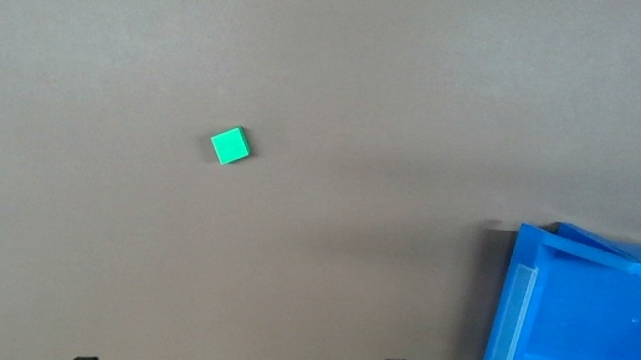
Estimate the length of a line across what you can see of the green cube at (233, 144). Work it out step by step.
Actual size ≈ 4.0 cm
Opposite edges: (215, 152), (246, 139)
Apparent size = √((246 − 215)² + (152 − 139)²) = 34 px
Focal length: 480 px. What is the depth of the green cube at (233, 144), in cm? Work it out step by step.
Distance from the camera = focal length × actual size / apparent size = 480 × 4.0 / 34 = 56.5 cm
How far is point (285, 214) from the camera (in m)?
0.604
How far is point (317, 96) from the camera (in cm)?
57.2
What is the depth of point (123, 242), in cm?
61.8
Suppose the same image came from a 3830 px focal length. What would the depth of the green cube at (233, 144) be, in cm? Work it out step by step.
Distance from the camera = focal length × actual size / apparent size = 3830 × 4.0 / 34 = 450.6 cm
